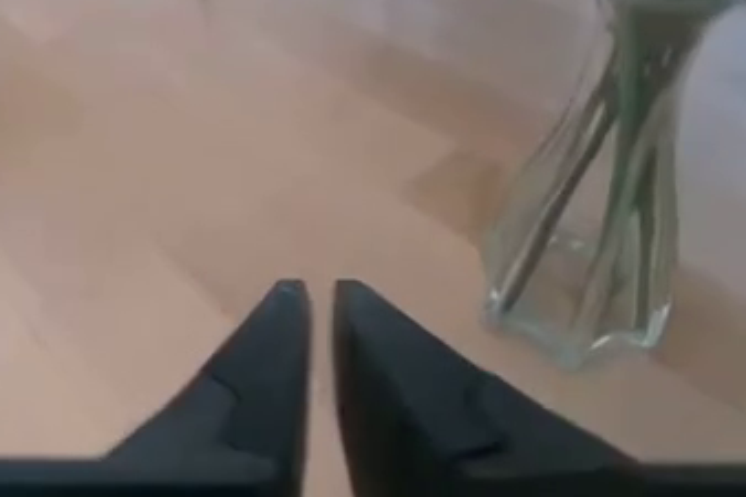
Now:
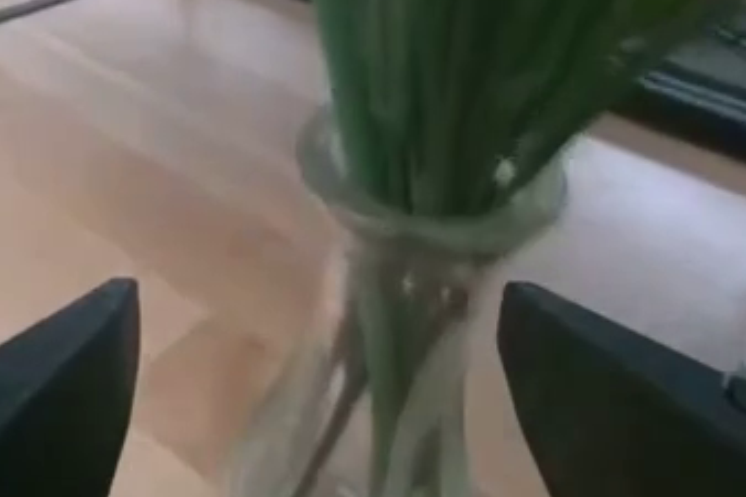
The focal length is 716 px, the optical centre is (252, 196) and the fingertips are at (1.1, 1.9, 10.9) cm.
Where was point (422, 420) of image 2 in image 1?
[648, 145]
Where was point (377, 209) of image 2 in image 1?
out of view
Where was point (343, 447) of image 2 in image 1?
[584, 185]
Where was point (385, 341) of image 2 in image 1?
[632, 84]
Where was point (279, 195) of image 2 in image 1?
[500, 66]
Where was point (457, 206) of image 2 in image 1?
out of view
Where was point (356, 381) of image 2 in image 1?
[610, 114]
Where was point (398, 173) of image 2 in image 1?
out of view
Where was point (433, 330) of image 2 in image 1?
[664, 75]
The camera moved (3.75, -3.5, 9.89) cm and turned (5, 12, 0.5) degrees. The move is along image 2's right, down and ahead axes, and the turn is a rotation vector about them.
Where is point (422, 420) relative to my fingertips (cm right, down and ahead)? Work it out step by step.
Match in image 1: (648, 145)
Lens distortion: small
Without the rotation = (648, 145) rotated by (-5, -12, -0.5) degrees = (469, 207)
Shift in y = 207 − 420 = -213 px
Pixels from centre = 207 − 196 = 11 px
Depth = (focal length × move down − pixels from centre × move ahead) / shift = (716 × (-3.5) − 11 × 9.89) / (-213) = (-2506 − 108.79) / (-213) = -2614.79 / (-213) = 12.3 cm
Right of the camera = (x − centre x) × depth / focal length = (422 − 252) × 12.3 / 716 = 2.9 cm
Down from the camera = (y − centre y) × depth / focal length = (420 − 196) × 12.3 / 716 = 3.8 cm
Offset = (right, down, depth) − fingertips = (2.9, 3.8, 12.3) − (1.1, 1.9, 10.9) = (1.8, 1.9, 1.4) cm
Between the fingers? no
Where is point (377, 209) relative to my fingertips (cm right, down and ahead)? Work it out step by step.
Match in image 1: out of view, so can't triangulate
Depth by eye ≈ 9.1 cm
Right of the camera = (x − centre x) × depth / focal length = (377 − 252) × 9.1 / 716 = 1.6 cm
Down from the camera = (y − centre y) × depth / focal length = (209 − 196) × 9.1 / 716 = 0.2 cm
Offset = (right, down, depth) − fingertips = (1.6, 0.2, 9.1) − (1.1, 1.9, 10.9) = (0.5, -1.7, -1.8) cm
Between the fingers? no
